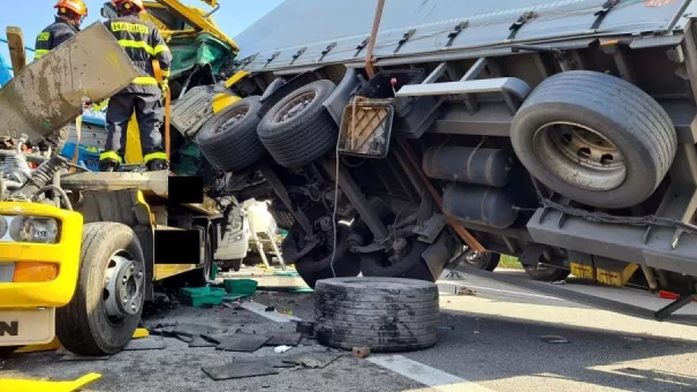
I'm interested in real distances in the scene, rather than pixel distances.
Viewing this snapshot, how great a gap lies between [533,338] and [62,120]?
3560 millimetres

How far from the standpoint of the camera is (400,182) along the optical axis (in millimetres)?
5413

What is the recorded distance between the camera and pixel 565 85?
3379 mm

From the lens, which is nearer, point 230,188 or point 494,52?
point 494,52

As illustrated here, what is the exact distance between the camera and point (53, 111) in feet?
13.2

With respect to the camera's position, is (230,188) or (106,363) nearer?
(106,363)

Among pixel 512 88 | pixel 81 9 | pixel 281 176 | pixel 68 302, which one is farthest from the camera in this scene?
pixel 281 176

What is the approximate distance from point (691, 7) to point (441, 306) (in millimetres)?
4102

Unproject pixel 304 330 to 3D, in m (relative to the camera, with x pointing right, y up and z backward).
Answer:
(-0.30, -0.91, -4.39)

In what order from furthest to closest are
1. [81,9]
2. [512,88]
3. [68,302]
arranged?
1. [81,9]
2. [512,88]
3. [68,302]

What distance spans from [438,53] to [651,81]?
4.79 ft

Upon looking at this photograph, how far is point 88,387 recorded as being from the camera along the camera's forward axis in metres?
3.01

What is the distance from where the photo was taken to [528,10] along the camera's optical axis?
13.2ft

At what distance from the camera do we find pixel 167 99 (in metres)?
5.95

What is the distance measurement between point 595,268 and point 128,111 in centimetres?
378

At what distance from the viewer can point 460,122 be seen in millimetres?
4361

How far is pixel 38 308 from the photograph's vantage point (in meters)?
2.92

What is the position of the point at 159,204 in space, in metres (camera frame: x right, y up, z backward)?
(-1.43, -0.07, -4.91)

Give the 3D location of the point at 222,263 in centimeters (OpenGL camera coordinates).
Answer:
(-175, -94, -904)

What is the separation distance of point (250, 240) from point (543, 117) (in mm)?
8107

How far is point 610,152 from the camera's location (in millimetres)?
3524

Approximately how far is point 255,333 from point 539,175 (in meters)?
2.14

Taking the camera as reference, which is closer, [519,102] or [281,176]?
[519,102]
